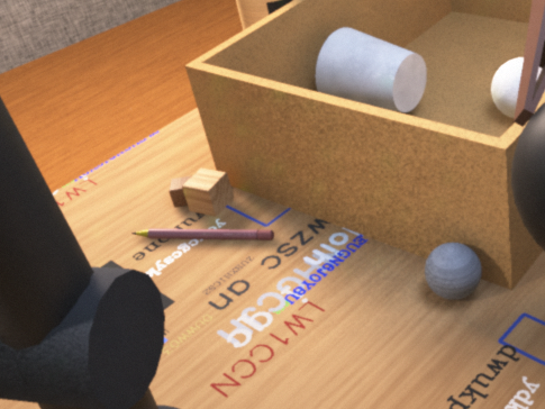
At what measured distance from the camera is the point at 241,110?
0.645 meters

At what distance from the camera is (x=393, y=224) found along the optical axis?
1.942 ft

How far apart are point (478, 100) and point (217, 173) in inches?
10.45

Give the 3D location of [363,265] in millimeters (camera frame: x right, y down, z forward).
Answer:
(69, 47, 598)

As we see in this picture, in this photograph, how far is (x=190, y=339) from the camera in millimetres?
575

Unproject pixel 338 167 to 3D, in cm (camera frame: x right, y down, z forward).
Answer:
(5.1, -2.8, 59.9)

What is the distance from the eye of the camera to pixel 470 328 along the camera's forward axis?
0.523m

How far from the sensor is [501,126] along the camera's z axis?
705mm

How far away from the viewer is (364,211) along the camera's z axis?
60.8 cm

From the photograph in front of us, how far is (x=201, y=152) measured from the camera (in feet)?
2.568

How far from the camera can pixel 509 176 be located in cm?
48.9

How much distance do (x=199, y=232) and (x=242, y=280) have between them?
0.071m

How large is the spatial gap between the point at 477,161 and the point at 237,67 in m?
0.273
